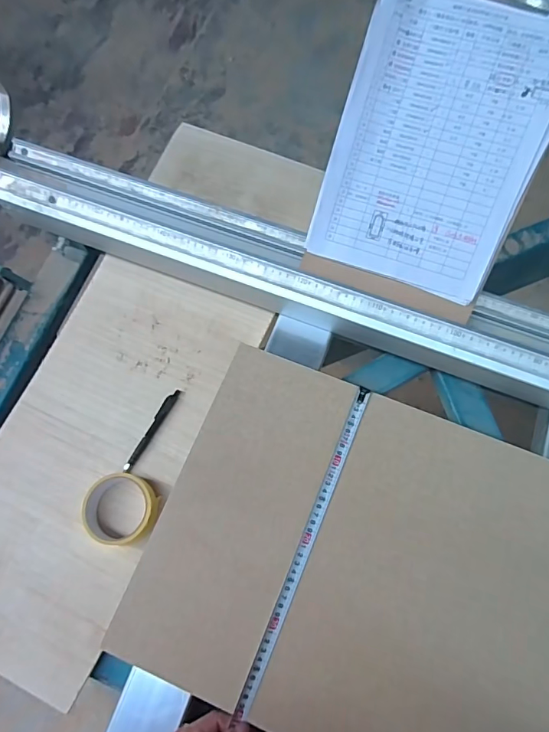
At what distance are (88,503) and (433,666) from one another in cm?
45.0

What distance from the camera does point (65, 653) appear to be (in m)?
0.516

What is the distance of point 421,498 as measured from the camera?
1.715 feet

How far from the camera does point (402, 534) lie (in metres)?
0.511

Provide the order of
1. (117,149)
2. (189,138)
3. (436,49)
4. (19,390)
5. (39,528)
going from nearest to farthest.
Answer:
(436,49), (39,528), (19,390), (189,138), (117,149)

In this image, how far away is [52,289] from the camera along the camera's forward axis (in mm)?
706

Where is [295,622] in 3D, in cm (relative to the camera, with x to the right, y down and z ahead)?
(2.4, 29.3, 48.7)

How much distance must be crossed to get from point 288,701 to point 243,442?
0.290 metres

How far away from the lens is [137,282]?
0.692 metres

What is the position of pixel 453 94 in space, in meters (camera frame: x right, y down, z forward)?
(0.193, -0.289, 0.502)

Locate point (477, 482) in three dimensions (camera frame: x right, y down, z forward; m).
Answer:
(0.243, 0.142, 0.524)

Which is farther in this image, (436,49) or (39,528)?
(39,528)

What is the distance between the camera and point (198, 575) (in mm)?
508

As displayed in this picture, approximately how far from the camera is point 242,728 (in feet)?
1.469

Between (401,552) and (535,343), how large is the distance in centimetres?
29.4

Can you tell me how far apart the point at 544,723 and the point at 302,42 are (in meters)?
2.312

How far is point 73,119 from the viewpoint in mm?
1919

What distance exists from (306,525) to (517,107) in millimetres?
509

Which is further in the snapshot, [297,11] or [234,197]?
[297,11]

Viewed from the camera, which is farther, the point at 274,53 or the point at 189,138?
the point at 274,53

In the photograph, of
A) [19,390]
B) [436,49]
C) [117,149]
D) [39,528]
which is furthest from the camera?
[117,149]

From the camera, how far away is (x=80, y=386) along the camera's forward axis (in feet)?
2.142

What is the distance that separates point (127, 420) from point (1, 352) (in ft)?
0.743
